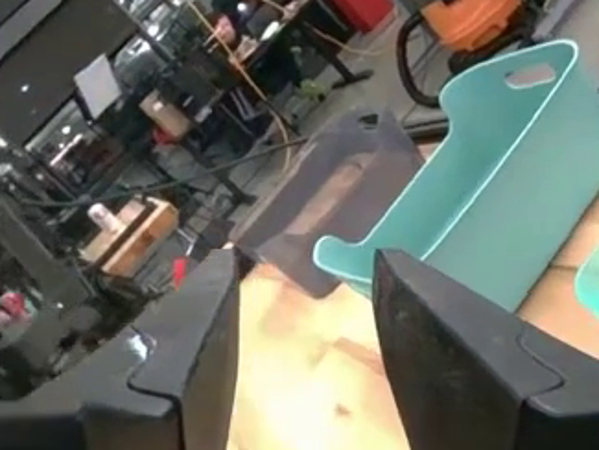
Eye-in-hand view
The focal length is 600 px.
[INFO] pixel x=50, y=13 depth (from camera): 3916 mm.
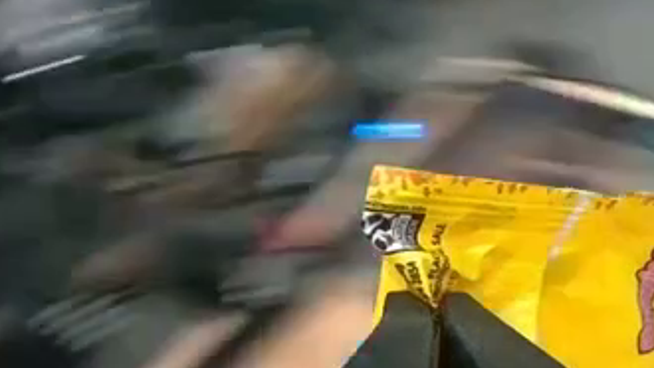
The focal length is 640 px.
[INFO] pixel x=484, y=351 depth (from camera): 79 mm.
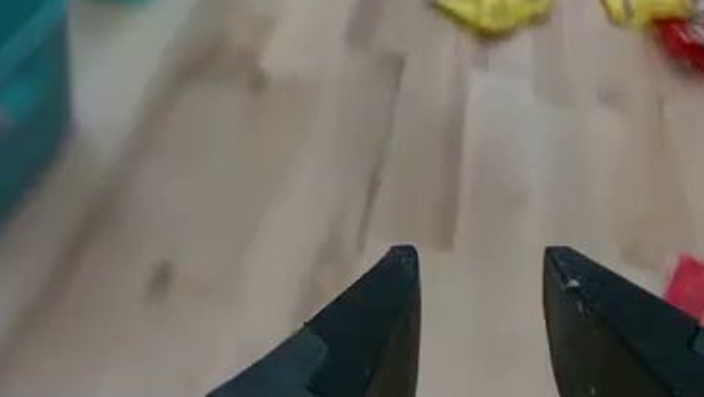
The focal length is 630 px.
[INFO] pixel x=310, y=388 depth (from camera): 62 mm.
